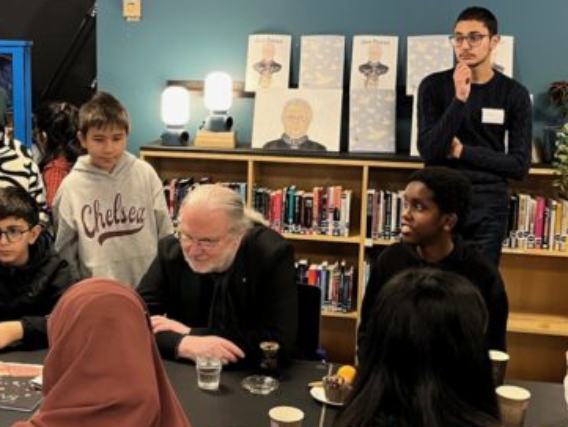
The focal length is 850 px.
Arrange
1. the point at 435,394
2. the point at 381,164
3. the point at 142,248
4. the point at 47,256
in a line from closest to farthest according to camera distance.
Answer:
the point at 435,394
the point at 47,256
the point at 142,248
the point at 381,164

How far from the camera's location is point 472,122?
3.75m

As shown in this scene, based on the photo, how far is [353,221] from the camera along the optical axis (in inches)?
184

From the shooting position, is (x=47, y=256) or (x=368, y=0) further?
(x=368, y=0)

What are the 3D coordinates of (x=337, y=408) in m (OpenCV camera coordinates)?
(0.13, 0.49, 2.19)

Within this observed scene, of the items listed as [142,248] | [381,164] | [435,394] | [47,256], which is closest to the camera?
[435,394]

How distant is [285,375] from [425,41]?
2.66 metres

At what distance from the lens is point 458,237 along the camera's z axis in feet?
9.56

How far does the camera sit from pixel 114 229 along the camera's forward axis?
10.6 feet

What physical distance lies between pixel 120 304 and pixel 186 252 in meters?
1.17

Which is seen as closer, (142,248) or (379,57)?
(142,248)

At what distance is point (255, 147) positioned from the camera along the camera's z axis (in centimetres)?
462

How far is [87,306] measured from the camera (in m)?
1.46

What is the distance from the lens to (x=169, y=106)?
4.68 m

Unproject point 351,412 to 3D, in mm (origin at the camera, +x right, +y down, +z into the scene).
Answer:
(118, 353, 1546)

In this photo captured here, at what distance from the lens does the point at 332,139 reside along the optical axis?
459 cm

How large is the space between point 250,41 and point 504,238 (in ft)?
5.71

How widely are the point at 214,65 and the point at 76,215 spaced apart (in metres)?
1.86

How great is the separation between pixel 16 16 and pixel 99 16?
2330 mm

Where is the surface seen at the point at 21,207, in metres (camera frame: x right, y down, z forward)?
(-0.85, -0.02, 2.69)

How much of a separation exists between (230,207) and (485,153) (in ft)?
4.76

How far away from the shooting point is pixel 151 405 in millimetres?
1458

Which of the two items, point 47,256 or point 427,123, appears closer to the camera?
point 47,256
